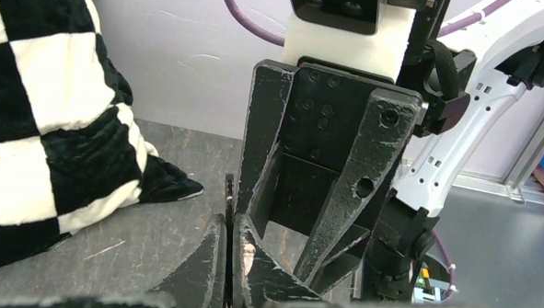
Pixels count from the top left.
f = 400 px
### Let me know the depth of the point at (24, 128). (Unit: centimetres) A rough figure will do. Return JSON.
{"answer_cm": 55}

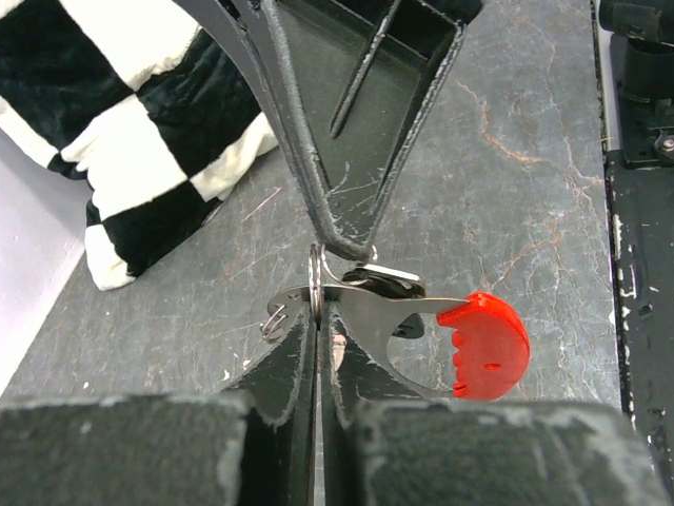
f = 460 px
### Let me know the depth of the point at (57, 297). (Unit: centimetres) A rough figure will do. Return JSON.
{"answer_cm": 67}

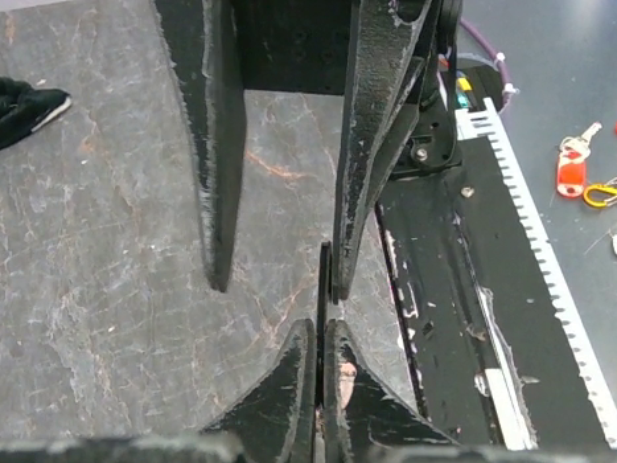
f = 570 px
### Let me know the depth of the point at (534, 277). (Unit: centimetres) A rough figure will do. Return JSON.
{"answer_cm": 43}

